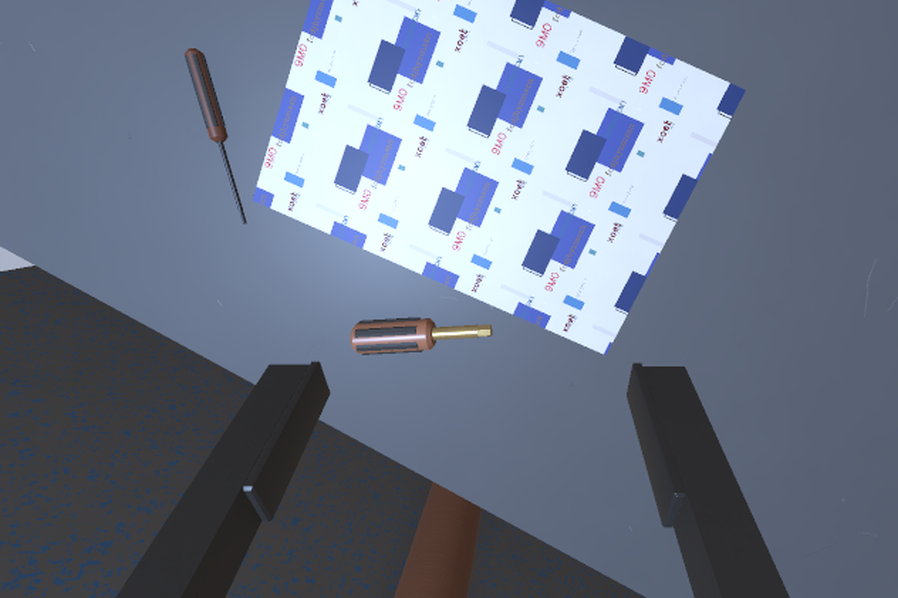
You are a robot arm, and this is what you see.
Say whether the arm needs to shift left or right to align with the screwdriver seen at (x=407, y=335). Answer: left
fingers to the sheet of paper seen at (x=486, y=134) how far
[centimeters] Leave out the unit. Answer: 23.1
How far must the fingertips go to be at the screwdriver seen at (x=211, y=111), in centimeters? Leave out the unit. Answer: 31.3
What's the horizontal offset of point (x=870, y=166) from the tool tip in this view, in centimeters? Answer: right 25.2
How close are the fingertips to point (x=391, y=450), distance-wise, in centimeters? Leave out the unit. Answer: 29.9
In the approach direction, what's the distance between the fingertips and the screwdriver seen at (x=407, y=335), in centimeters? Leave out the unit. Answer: 16.0
